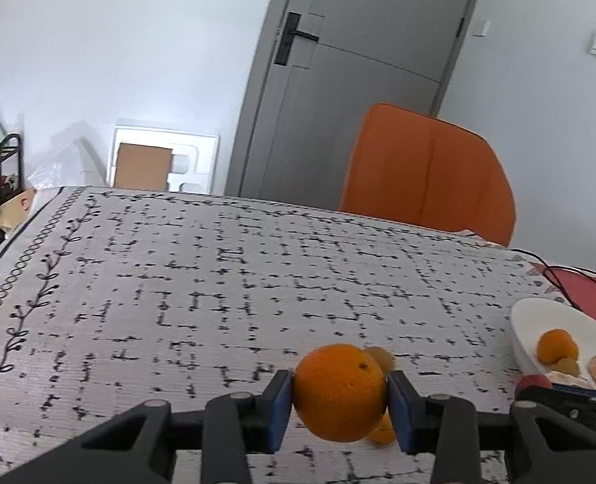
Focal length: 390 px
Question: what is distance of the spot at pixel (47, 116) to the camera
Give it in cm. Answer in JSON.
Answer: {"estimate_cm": 141.6}

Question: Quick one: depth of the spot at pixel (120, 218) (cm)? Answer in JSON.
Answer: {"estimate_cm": 39.2}

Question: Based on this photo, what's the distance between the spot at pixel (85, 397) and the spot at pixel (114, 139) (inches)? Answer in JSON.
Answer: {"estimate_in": 62.2}

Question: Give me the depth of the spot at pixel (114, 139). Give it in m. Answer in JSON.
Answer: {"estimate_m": 1.516}

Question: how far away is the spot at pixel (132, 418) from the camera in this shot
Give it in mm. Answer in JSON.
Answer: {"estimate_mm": 83}

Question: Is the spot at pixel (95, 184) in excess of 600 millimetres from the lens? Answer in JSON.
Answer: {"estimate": true}

